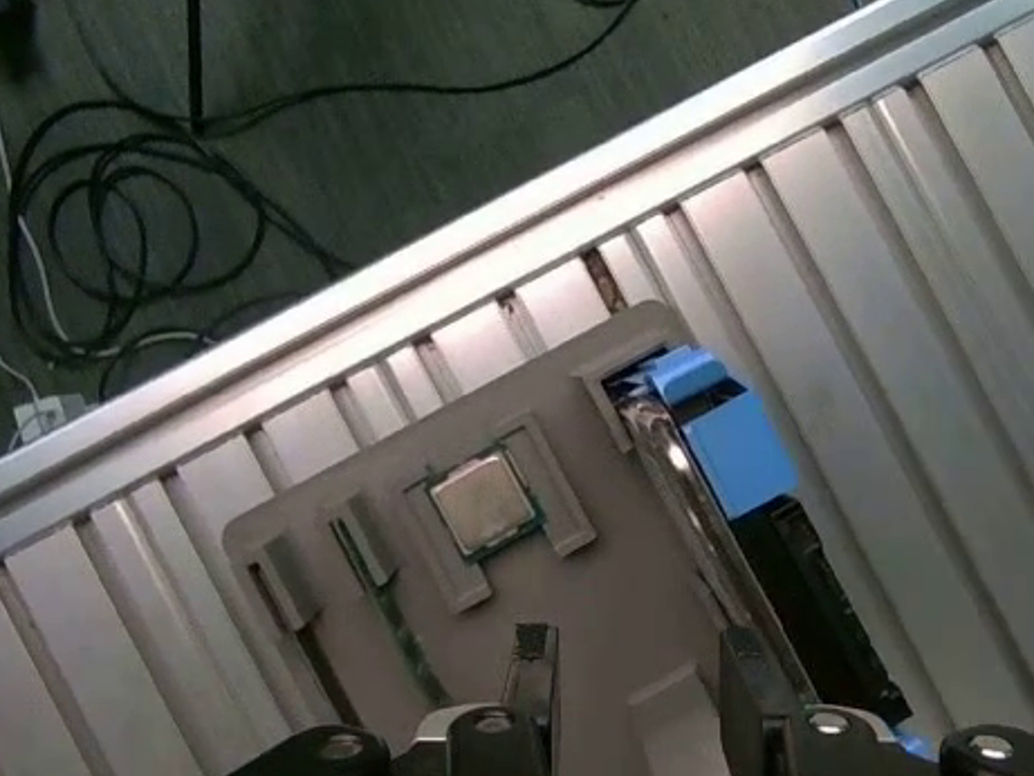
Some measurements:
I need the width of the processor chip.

3.4 cm

